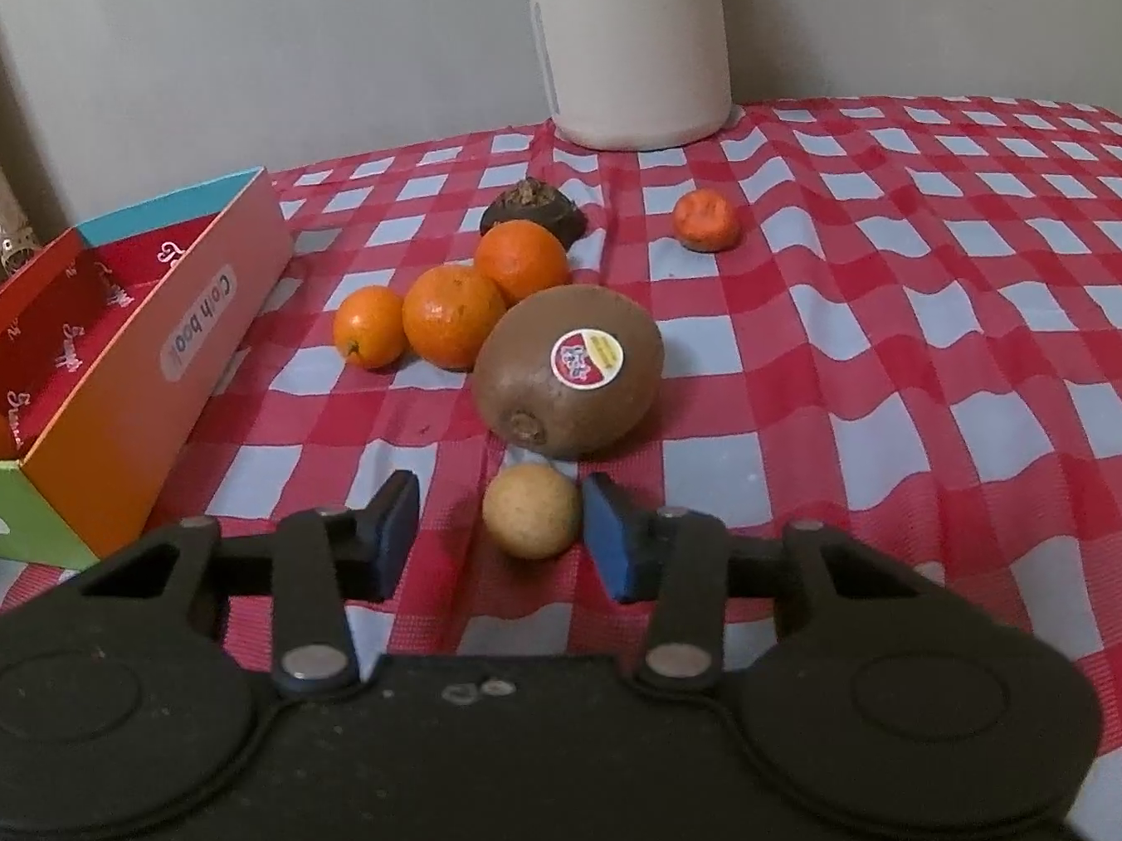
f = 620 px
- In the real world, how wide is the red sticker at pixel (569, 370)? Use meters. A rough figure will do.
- 0.02 meters
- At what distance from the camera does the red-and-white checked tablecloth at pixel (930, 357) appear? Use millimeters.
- 171 millimeters
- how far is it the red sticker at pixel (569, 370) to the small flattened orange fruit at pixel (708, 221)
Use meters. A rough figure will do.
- 0.13 meters
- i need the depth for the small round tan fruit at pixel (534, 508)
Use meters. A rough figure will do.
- 0.14 meters
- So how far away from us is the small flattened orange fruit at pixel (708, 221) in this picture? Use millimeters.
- 250 millimeters
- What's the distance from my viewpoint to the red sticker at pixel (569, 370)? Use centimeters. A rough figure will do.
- 16 centimeters
